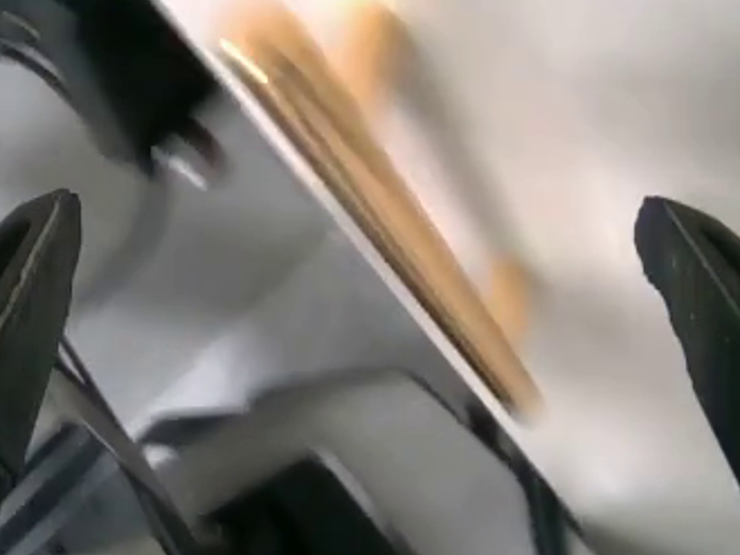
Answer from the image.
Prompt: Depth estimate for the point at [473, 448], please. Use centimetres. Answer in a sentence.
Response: As far as I can tell, the point at [473, 448] is 58.7 centimetres from the camera.

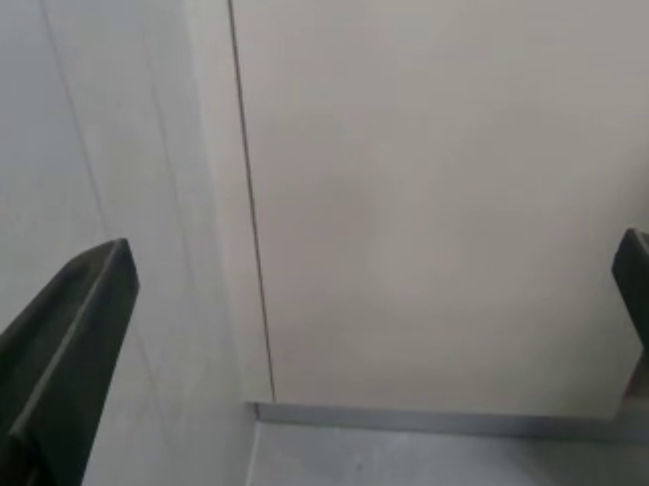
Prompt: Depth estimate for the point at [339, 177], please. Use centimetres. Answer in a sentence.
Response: As far as I can tell, the point at [339, 177] is 54.7 centimetres from the camera.

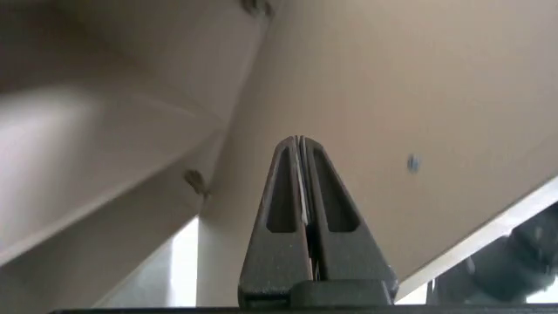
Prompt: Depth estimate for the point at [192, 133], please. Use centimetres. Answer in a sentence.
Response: As far as I can tell, the point at [192, 133] is 47.1 centimetres from the camera.

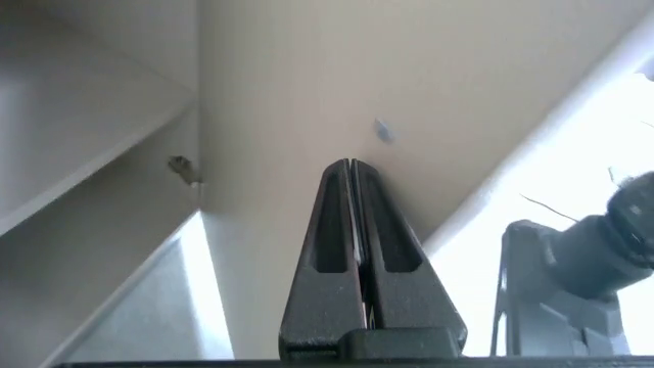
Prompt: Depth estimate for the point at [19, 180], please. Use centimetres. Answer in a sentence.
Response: As far as I can tell, the point at [19, 180] is 32.4 centimetres from the camera.

